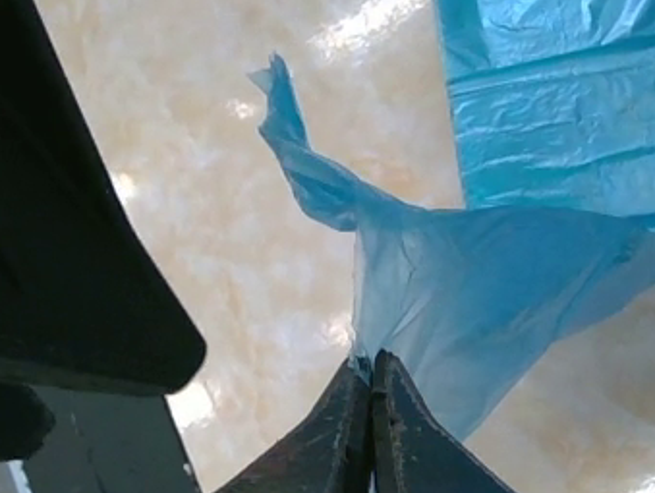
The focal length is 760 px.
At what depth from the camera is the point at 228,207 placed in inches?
16.39

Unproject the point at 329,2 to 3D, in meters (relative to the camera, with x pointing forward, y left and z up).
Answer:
(0.389, -0.002, 0.123)

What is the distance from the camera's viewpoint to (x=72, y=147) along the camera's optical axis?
132 mm

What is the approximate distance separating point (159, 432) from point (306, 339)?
0.358 feet

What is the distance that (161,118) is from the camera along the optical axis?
43.7 centimetres

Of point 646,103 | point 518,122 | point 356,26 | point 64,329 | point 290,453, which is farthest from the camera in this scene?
point 356,26

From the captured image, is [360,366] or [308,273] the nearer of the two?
[360,366]

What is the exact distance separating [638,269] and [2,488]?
15.87 inches

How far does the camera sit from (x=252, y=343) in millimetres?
409

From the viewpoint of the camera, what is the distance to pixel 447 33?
0.359 meters

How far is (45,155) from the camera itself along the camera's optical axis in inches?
5.19

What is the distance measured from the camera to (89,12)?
0.462m

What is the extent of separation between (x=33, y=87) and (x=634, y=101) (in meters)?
0.267

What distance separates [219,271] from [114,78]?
0.435ft

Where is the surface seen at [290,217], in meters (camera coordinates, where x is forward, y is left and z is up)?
(0.399, 0.018, 0.015)

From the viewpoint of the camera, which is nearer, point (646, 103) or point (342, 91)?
point (646, 103)

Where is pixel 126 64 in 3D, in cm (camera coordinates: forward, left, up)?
(44.9, 11.5, 10.4)

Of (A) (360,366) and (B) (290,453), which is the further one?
(A) (360,366)

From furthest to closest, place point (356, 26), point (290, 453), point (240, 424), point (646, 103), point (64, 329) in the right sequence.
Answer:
point (240, 424), point (356, 26), point (646, 103), point (64, 329), point (290, 453)

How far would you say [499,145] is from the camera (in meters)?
0.348

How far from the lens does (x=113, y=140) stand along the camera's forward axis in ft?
1.488

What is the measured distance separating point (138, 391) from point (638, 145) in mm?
259
